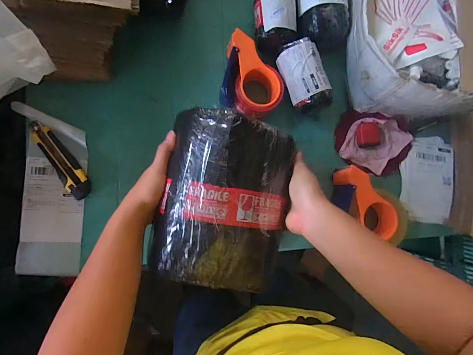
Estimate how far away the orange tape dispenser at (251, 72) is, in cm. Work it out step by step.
Opposite edges: (231, 35), (280, 101)
Actual size across the view ≈ 16.4 cm
Size in the image = √((280 − 231)² + (101 − 35)²) = 82 px
Focal length ≈ 270 px
Depth = focal length × actual size ÷ size in the image = 270 × 16.4 ÷ 82 = 54.0 cm
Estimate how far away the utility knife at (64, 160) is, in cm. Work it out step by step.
Opposite edges: (34, 120), (85, 197)
Actual size across the view ≈ 16.7 cm
Size in the image = √((85 − 34)² + (197 − 120)²) = 92 px
Depth = focal length × actual size ÷ size in the image = 270 × 16.7 ÷ 92 = 49.0 cm
